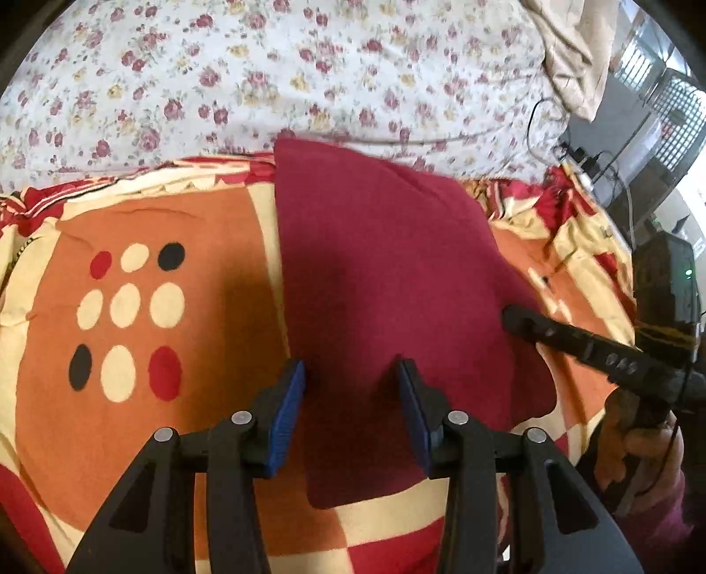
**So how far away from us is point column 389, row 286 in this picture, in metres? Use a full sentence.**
The depth of point column 389, row 286 is 0.140 metres.

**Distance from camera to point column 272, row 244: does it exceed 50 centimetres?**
no

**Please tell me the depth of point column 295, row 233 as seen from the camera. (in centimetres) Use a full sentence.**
Along the camera's viewing axis, point column 295, row 233 is 15.7 centimetres out.

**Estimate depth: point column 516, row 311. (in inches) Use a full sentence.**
From the lens, point column 516, row 311 is about 6.4 inches away.

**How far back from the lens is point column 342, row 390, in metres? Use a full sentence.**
In camera coordinates, point column 342, row 390 has a depth of 0.116 metres.

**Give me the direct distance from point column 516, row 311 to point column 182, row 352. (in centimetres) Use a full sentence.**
Taking depth into account, point column 516, row 311 and point column 182, row 352 are 22.2 centimetres apart.

